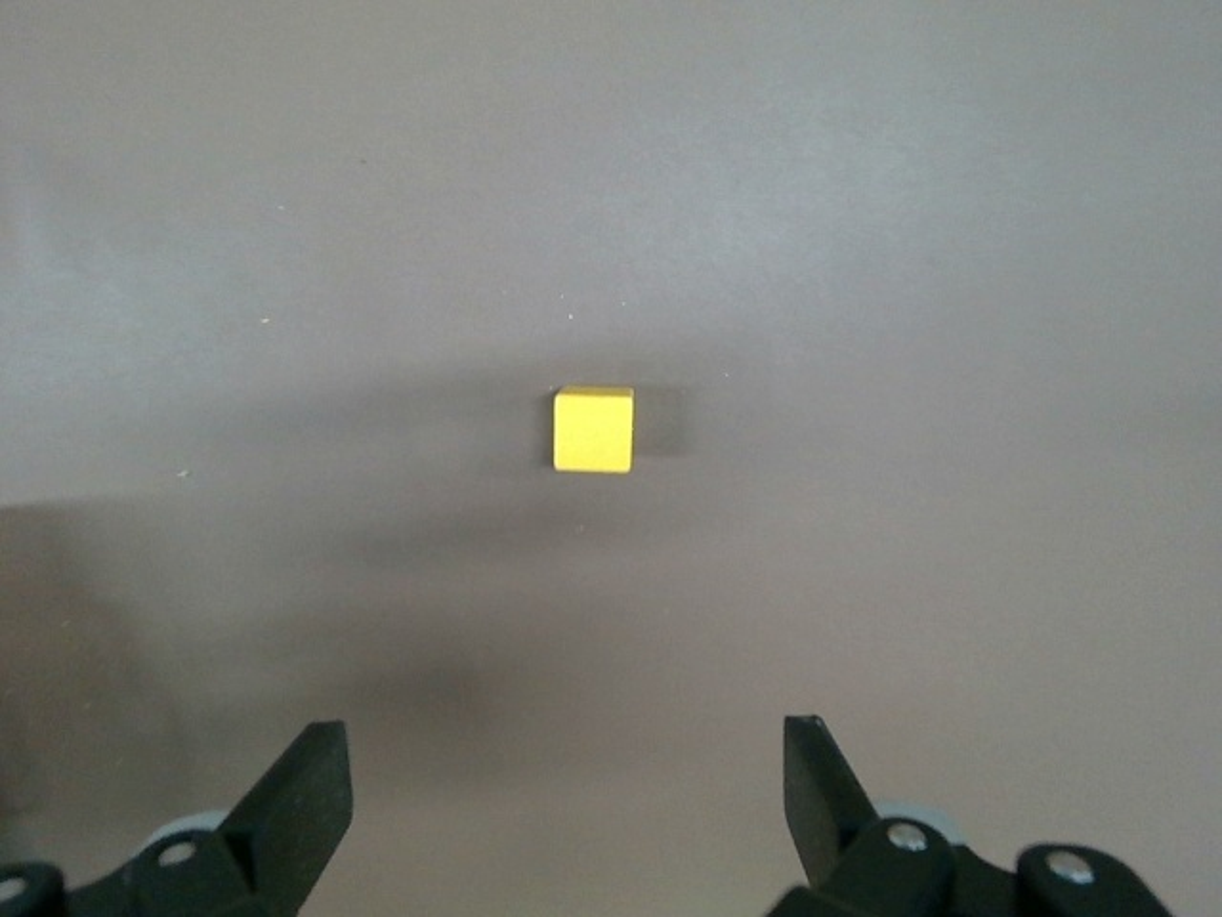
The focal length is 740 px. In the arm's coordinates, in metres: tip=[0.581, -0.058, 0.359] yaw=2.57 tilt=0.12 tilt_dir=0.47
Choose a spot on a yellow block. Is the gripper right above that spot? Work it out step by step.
Yellow block: at (592, 415)
Going straight down, the gripper lands at: (623, 445)
Error right in the image ≈ -0.020 m
Error up in the image ≈ 0.019 m
Image right, in the arm's axes = (cos(yaw), sin(yaw)) = (cos(2.57), sin(2.57)) = (-0.841, 0.541)
Image up, in the arm's axes = (-sin(yaw), cos(yaw)) = (-0.541, -0.841)
Move = error right · image right + error up · image up = -0.020 · (-0.841, 0.541) + 0.019 · (-0.541, -0.841) = (0.007, -0.027) m
Target = tip + move = (0.581, -0.058) + (0.007, -0.027) = (0.588, -0.085) m
Distance to move = √(0.007² + (-0.027)²) = 0.028 m
Lined up (within 0.02 m)? 0.028 ≥ 0.02, so no
